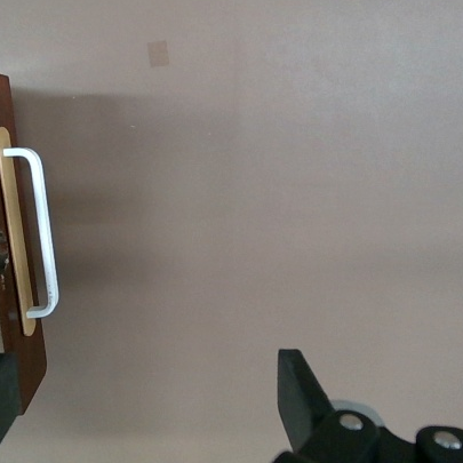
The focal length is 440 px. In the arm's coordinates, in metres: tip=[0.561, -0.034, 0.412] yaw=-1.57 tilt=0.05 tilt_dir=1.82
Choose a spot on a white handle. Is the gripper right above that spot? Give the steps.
White handle: at (22, 153)
Where the gripper would land: (179, 179)
Gap right in the picture ≈ -0.141 m
Gap up in the picture ≈ 0.047 m
Picture right, in the arm's axes = (cos(yaw), sin(yaw)) = (cos(-1.57), sin(-1.57)) = (0.001, -1.000)
Picture up, in the arm's axes = (-sin(yaw), cos(yaw)) = (1.000, 0.001)
Move = gap right × picture right + gap up × picture up = -0.141 × (0.001, -1.000) + 0.047 × (1.000, 0.001) = (0.047, 0.141) m
New position = tip + move = (0.561, -0.034) + (0.047, 0.141) = (0.608, 0.107) m
Distance to move = √(0.047² + 0.141²) = 0.149 m
Lined up (within 0.02 m)? 0.149 ≥ 0.02, so no
